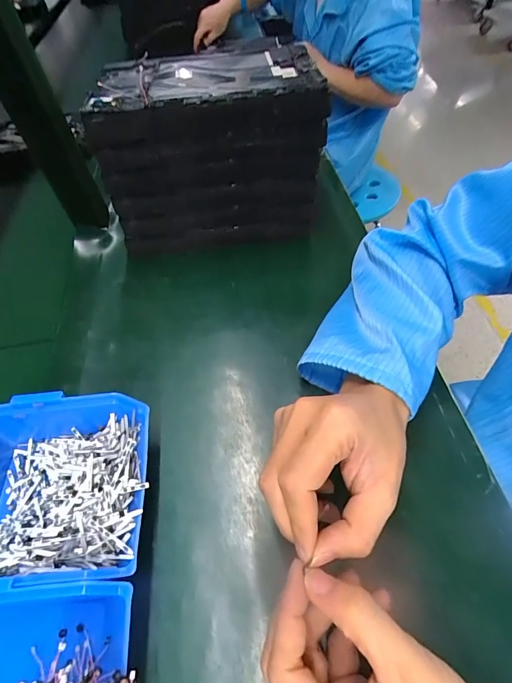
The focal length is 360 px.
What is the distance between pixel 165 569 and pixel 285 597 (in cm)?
11.5

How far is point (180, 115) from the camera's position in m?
0.34

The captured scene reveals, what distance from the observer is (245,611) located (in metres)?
0.25

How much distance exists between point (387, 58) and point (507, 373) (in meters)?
0.66

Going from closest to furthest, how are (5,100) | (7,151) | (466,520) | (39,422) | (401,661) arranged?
(401,661)
(466,520)
(39,422)
(5,100)
(7,151)

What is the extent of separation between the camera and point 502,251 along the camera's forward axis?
302 millimetres

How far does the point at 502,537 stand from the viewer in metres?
0.27

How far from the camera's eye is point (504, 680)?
0.725 ft

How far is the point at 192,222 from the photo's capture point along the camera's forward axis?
440mm

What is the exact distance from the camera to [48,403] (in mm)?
279

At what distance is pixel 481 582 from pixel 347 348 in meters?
0.19

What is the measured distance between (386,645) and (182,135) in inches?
16.45

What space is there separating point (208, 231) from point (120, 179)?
11.4 centimetres

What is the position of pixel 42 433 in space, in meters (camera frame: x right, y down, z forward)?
(-0.190, 0.082, 0.316)

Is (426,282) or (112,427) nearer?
(112,427)

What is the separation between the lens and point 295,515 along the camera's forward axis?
0.20 m

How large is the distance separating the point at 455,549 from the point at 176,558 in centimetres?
20.9

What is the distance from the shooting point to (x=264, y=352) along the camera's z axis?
37.4 centimetres

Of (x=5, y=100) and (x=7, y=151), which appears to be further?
(x=7, y=151)

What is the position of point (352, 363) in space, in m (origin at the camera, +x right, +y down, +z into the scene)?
(0.079, 0.018, 0.288)

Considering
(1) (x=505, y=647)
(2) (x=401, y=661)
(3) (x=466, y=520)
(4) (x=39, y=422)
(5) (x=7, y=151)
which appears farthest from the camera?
(5) (x=7, y=151)

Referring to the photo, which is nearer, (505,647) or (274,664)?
(274,664)

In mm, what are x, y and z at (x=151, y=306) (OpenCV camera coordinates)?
(-132, -45, 448)
